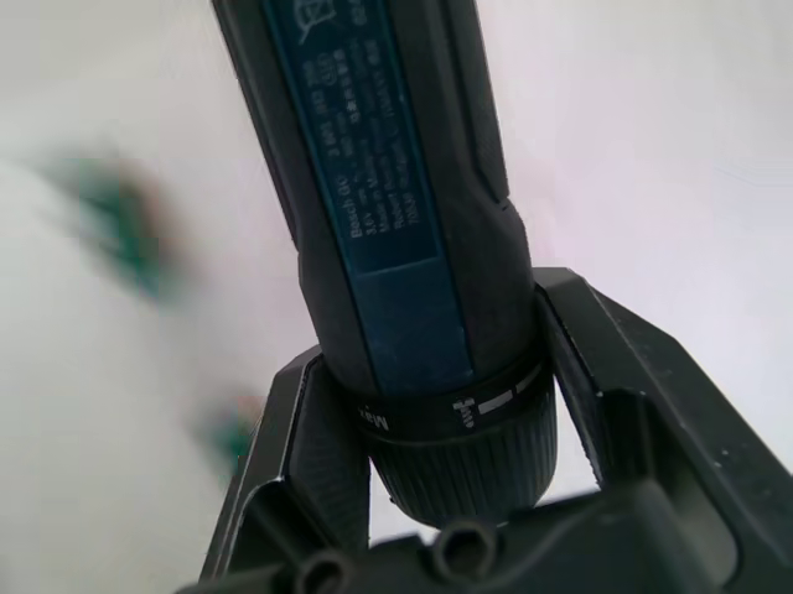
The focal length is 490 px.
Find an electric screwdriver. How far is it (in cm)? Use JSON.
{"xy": [373, 108], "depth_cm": 5.8}
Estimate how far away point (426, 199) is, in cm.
6.1
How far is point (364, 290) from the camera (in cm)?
6.6
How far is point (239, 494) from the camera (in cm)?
6.2
